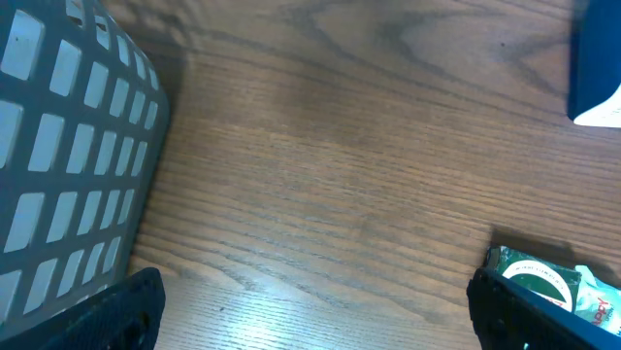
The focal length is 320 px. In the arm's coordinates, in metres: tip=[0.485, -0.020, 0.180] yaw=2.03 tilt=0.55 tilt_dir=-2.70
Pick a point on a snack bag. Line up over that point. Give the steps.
Snack bag: pixel (598, 302)
Where the gripper would land: (309, 232)
Offset right in the image: about 0.225 m
Offset up in the image: about -0.049 m
Image right, in the arm's axes = (cos(yaw), sin(yaw)) = (cos(2.03), sin(2.03)) = (-0.443, 0.896)
Image up, in the arm's axes = (-sin(yaw), cos(yaw)) = (-0.896, -0.443)
Move = offset right * image right + offset up * image up = 0.225 * (-0.443, 0.896) + (-0.049) * (-0.896, -0.443) = (-0.056, 0.223) m
New position = tip + move = (0.485, -0.020) + (-0.056, 0.223) = (0.429, 0.203) m
Distance to move = sqrt((-0.056)^2 + 0.223^2) = 0.230 m
Lined up already (within 0.02 m)? 0.230 >= 0.02, so no
